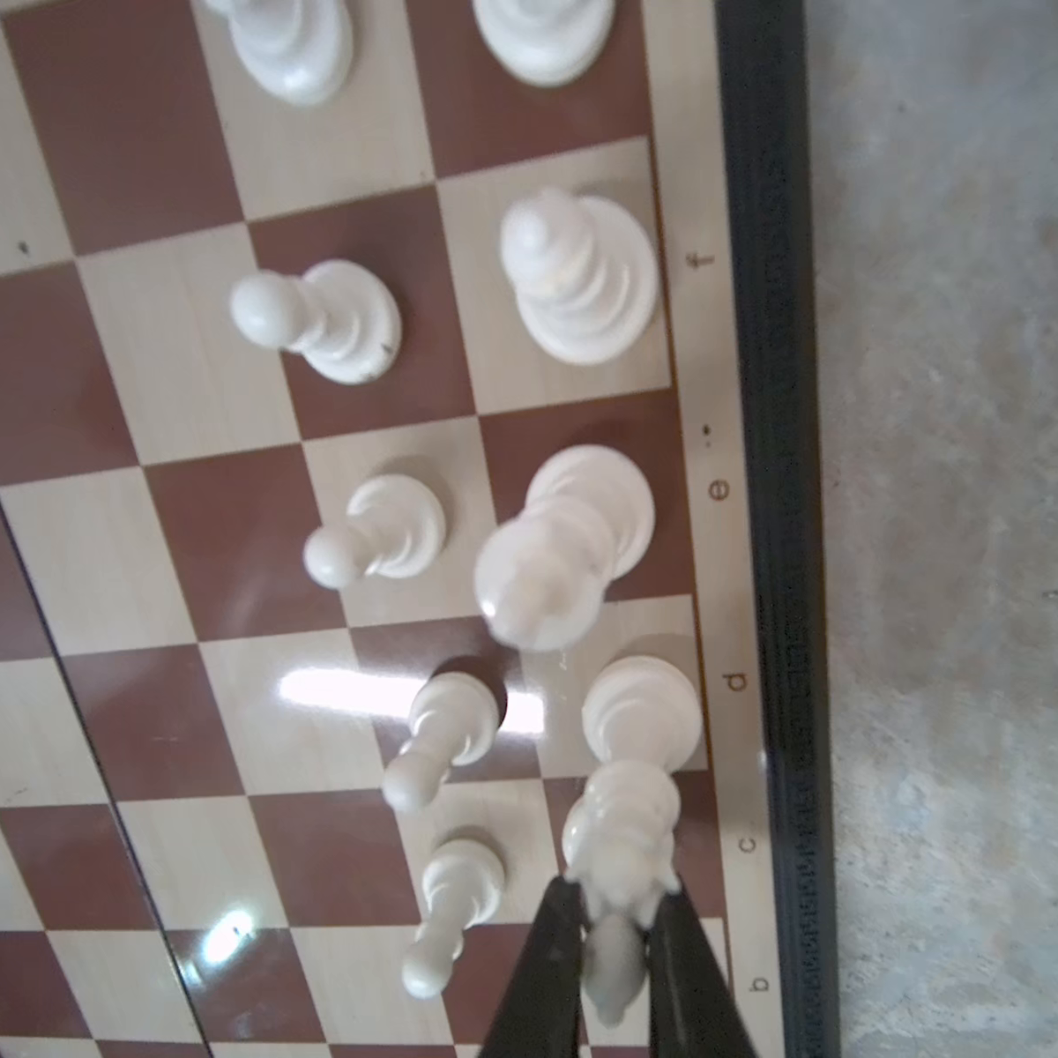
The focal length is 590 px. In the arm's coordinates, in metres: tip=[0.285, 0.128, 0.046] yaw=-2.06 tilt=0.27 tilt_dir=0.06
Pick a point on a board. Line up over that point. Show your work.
Board: at (100, 714)
Where the gripper would land: (620, 831)
Error right in the picture ≈ -0.106 m
Error up in the picture ≈ 0.017 m
Picture right, in the arm's axes = (cos(yaw), sin(yaw)) = (cos(-2.06), sin(-2.06)) = (-0.470, -0.883)
Picture up, in the arm's axes = (-sin(yaw), cos(yaw)) = (0.883, -0.470)
Move = error right * picture right + error up * picture up = -0.106 * (-0.470, -0.883) + 0.017 * (0.883, -0.470) = (0.065, 0.086) m
New position = tip + move = (0.285, 0.128) + (0.065, 0.086) = (0.350, 0.214) m
Length of the move = sqrt(0.065^2 + 0.086^2) = 0.108 m
Lined up to begin with (within 0.02 m)? 0.108 >= 0.02, so no
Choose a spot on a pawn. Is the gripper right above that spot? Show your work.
Pawn: at (329, 317)
Where the gripper would land: (620, 831)
Error right in the picture ≈ -0.039 m
Error up in the picture ≈ 0.084 m
Picture right, in the arm's axes = (cos(yaw), sin(yaw)) = (cos(-2.06), sin(-2.06)) = (-0.470, -0.883)
Picture up, in the arm's axes = (-sin(yaw), cos(yaw)) = (0.883, -0.470)
Move = error right * picture right + error up * picture up = -0.039 * (-0.470, -0.883) + 0.084 * (0.883, -0.470) = (0.093, -0.005) m
New position = tip + move = (0.285, 0.128) + (0.093, -0.005) = (0.378, 0.123) m
Length of the move = sqrt(0.093^2 + (-0.005)^2) = 0.093 m
Lined up (within 0.02 m)? 0.093 >= 0.02, so no
